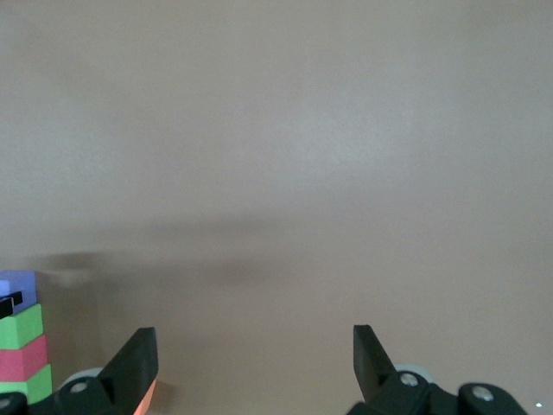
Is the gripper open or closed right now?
The gripper is open.

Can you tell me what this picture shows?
A robot's black gripper fingers reach in at the bottom of the view over a plain, pale surface, with a stack of colourful blocks at the left edge.

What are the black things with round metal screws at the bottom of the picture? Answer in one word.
Fingers

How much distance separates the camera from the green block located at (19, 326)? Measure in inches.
22.8 inches

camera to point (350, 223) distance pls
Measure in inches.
23.9 inches

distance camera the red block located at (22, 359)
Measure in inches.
22.9 inches

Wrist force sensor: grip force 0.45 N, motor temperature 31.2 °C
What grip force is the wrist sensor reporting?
The reported grip force is 0.45 N.

